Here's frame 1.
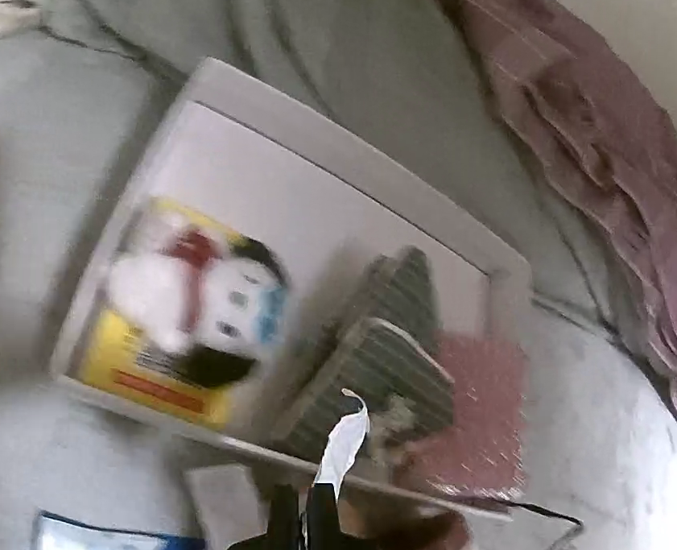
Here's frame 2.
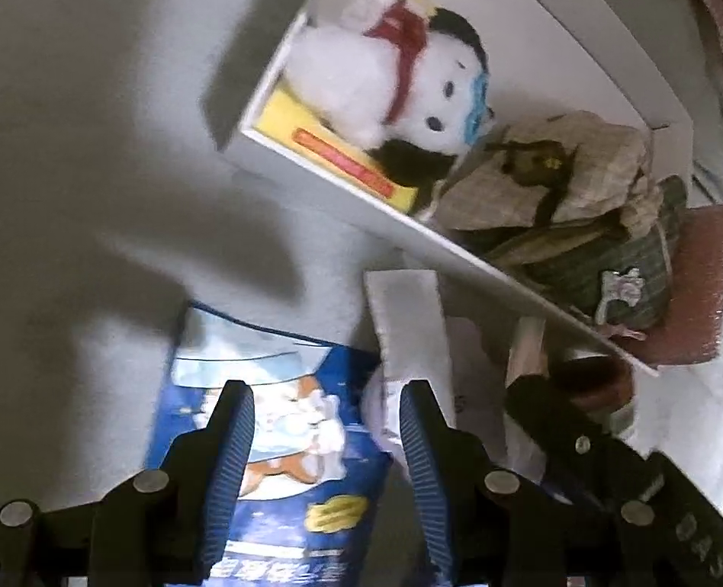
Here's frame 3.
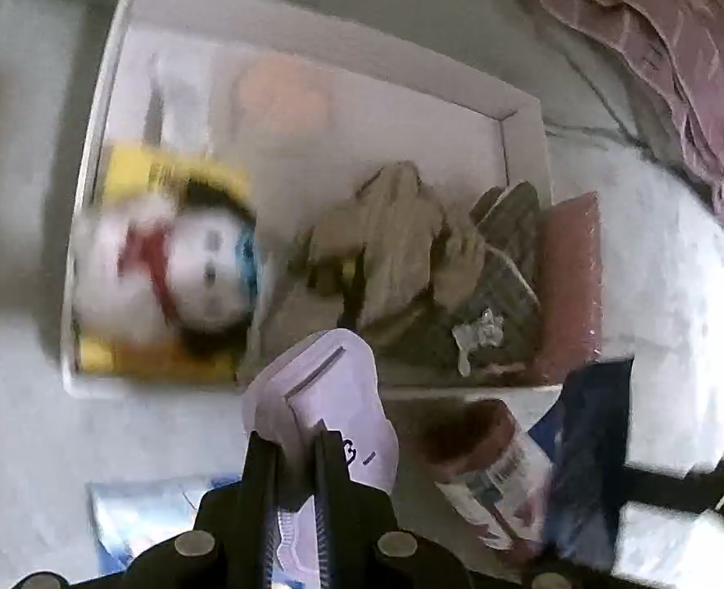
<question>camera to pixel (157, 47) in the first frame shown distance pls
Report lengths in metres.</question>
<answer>The estimated depth of pixel (157, 47) in the first frame shown from the camera is 0.28 m.</answer>
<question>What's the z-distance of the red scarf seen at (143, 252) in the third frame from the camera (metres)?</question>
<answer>The camera's distance to the red scarf seen at (143, 252) in the third frame comes out to 0.16 m.</answer>
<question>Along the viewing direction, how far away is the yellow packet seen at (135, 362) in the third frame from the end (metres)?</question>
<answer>The distance between the lens and the yellow packet seen at (135, 362) in the third frame from the end is 0.19 m.</answer>
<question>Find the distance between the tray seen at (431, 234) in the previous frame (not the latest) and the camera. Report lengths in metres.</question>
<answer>The estimated depth of the tray seen at (431, 234) in the previous frame (not the latest) from the camera is 0.16 m.</answer>
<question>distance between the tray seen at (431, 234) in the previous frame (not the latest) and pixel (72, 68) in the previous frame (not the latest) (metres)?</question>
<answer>Measured point to point, the tray seen at (431, 234) in the previous frame (not the latest) and pixel (72, 68) in the previous frame (not the latest) are 0.14 m apart.</answer>
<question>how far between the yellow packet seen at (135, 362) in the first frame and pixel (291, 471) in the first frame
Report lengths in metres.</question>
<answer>The distance of the yellow packet seen at (135, 362) in the first frame from pixel (291, 471) in the first frame is about 0.09 m.</answer>
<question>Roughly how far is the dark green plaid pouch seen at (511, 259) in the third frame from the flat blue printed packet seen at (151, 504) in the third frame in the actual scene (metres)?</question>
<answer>From the dark green plaid pouch seen at (511, 259) in the third frame to the flat blue printed packet seen at (151, 504) in the third frame it is 0.21 m.</answer>
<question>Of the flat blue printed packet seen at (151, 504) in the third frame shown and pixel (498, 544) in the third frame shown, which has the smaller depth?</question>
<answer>Weighing the flat blue printed packet seen at (151, 504) in the third frame shown against pixel (498, 544) in the third frame shown for camera distance, the nearer is the flat blue printed packet seen at (151, 504) in the third frame shown.</answer>
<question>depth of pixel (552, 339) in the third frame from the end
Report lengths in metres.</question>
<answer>Relative to the camera, pixel (552, 339) in the third frame from the end sits at a depth of 0.43 m.</answer>
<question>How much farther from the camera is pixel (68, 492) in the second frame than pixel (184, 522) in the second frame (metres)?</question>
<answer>From the viewpoint, pixel (68, 492) in the second frame is farther than pixel (184, 522) in the second frame by approximately 0.06 m.</answer>
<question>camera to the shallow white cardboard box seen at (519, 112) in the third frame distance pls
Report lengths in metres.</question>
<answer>Measured from the camera, the shallow white cardboard box seen at (519, 112) in the third frame is 0.32 m away.</answer>
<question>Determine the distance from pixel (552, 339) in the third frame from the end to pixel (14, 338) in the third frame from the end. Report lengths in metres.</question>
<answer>Between pixel (552, 339) in the third frame from the end and pixel (14, 338) in the third frame from the end, the distance is 0.42 m.</answer>
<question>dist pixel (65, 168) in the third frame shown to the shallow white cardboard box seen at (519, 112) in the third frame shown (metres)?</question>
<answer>The distance from pixel (65, 168) in the third frame shown to the shallow white cardboard box seen at (519, 112) in the third frame shown is 0.28 m.</answer>
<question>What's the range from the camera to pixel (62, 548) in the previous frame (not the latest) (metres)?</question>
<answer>In camera coordinates, pixel (62, 548) in the previous frame (not the latest) has a depth of 0.06 m.</answer>
